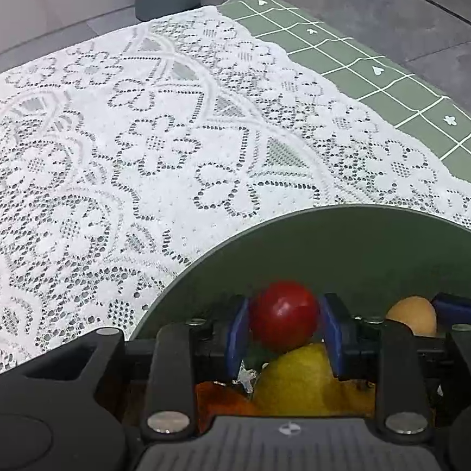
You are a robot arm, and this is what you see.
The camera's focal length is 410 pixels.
how far the yellow fruit near (303,381) from the small red fruit near (286,314)
Give it in centimeters.
Answer:
2.6
Which is farther from the spot the photo was taken from, the yellow fruit near (303,381) or the green bowl near (374,247)?
Answer:
green bowl
How wide must the gripper open to fit around the small red fruit near (286,314), in centimeters?
Answer:
2.7
